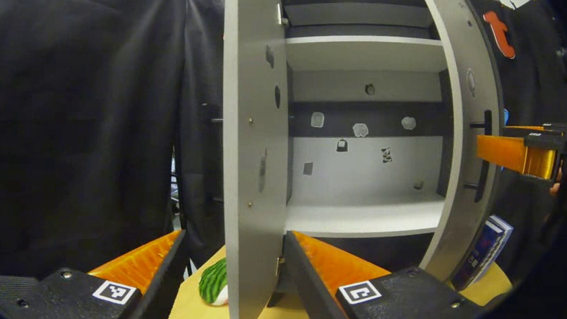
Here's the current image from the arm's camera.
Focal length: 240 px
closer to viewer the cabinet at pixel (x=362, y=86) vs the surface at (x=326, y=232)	The surface at (x=326, y=232)
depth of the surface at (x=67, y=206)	37.2 centimetres
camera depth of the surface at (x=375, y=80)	64.1 centimetres
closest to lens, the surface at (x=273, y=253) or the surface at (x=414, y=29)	The surface at (x=273, y=253)
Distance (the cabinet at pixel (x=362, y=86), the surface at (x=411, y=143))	25.3 centimetres
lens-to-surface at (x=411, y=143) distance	64.4 centimetres
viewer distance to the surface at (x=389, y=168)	66.9 centimetres
